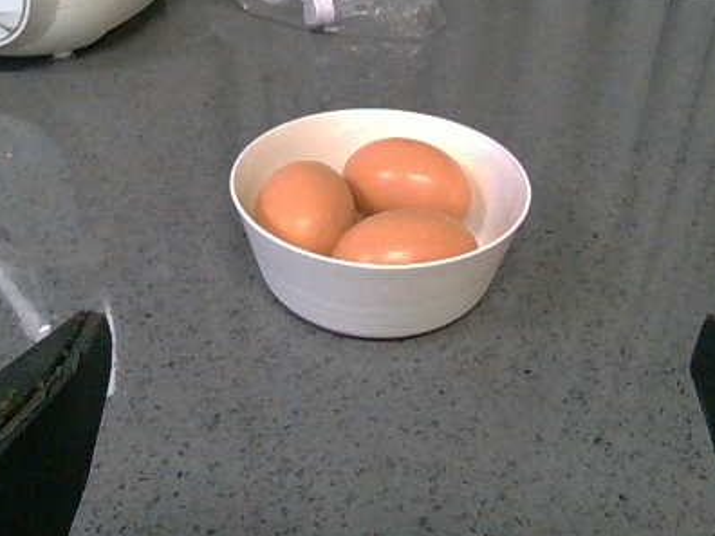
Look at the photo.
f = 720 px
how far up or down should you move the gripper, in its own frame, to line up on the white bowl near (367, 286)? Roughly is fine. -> 8 cm down.
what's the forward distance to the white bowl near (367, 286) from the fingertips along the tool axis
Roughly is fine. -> 12 cm.
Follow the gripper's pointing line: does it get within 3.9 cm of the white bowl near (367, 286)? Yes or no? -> No.
